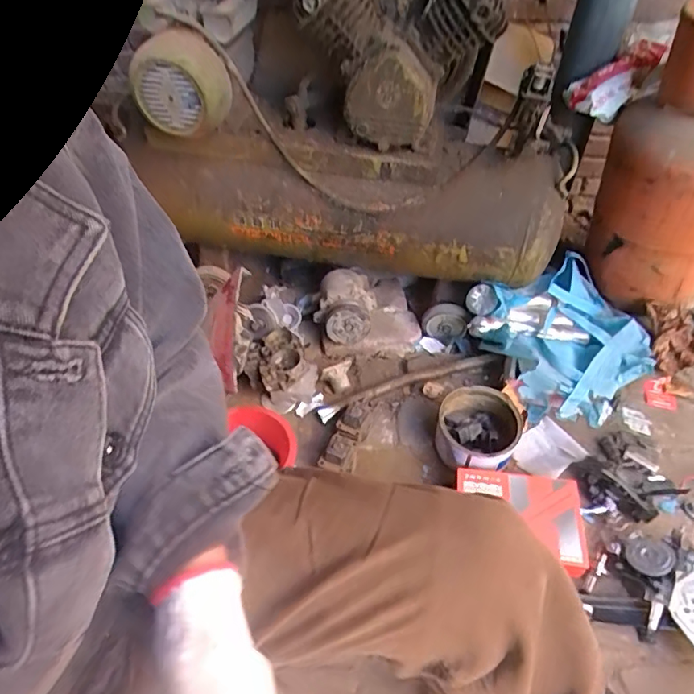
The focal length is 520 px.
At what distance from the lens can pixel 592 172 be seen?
4.781 feet

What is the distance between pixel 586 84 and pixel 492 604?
2.826 ft

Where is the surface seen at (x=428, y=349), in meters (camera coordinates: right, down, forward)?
(0.194, 0.005, 1.239)

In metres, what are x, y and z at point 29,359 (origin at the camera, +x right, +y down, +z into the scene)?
(-0.121, 0.005, 0.198)

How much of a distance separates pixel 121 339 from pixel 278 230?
0.837 meters

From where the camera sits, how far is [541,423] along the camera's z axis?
106.0 centimetres

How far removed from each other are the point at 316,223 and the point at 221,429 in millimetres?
700

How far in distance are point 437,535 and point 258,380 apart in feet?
2.307

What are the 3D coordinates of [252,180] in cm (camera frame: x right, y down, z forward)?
(-18.3, -32.2, 101.2)

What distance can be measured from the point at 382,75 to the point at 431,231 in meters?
0.302

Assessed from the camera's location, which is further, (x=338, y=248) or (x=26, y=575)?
(x=338, y=248)

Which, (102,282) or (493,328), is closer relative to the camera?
(102,282)

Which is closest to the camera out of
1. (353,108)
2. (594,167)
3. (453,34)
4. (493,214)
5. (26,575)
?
(26,575)

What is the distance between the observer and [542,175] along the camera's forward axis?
0.939m

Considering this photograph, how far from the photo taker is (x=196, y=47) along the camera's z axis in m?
0.875

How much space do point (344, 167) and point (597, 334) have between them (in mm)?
632

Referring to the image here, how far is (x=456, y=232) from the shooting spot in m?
1.031

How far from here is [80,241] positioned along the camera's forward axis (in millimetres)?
233

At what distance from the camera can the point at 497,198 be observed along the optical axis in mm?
948

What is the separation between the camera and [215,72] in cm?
87.2

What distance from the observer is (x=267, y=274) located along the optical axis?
4.408 ft

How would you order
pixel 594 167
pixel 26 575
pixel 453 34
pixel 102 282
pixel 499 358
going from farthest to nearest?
pixel 594 167 > pixel 499 358 > pixel 453 34 > pixel 102 282 > pixel 26 575

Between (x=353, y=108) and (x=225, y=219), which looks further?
(x=225, y=219)
